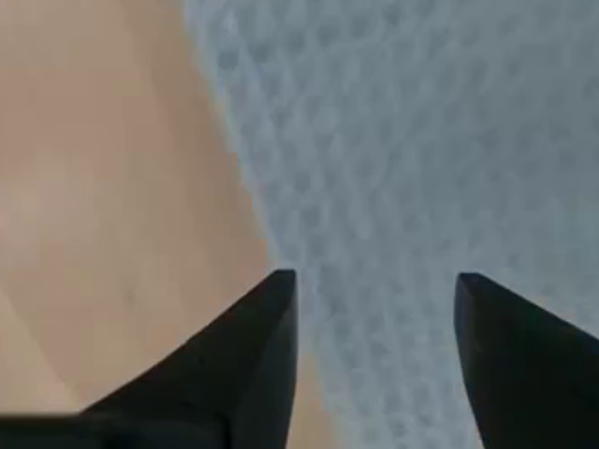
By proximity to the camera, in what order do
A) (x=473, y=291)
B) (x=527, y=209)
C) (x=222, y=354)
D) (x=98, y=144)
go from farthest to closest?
(x=98, y=144) → (x=527, y=209) → (x=473, y=291) → (x=222, y=354)

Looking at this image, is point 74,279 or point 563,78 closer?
point 563,78

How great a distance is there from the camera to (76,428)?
0.123 ft

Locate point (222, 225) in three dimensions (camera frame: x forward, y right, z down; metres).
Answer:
(0.147, -0.019, 0.000)

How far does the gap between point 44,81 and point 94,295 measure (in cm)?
6.0

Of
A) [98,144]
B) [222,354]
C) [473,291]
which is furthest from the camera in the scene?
[98,144]

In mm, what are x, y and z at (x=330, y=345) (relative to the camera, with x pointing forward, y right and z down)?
(152, 8, 32)

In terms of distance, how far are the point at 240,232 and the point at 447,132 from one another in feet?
0.184

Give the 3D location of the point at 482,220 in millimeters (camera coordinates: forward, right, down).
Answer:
(129, 41, -1)

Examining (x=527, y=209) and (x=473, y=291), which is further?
(x=527, y=209)

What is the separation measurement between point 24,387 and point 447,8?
16.9 centimetres

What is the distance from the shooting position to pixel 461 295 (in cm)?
10.3

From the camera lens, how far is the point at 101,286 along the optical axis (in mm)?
165

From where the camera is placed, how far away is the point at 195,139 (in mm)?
140

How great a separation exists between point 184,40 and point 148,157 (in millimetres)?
31

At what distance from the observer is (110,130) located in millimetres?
145

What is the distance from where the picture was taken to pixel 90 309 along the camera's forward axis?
169 mm

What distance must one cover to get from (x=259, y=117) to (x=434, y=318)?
6.4cm

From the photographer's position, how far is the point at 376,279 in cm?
14.1

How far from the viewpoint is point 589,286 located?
12.8 cm

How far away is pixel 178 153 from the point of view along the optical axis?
14.3 centimetres

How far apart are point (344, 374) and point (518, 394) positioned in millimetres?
80
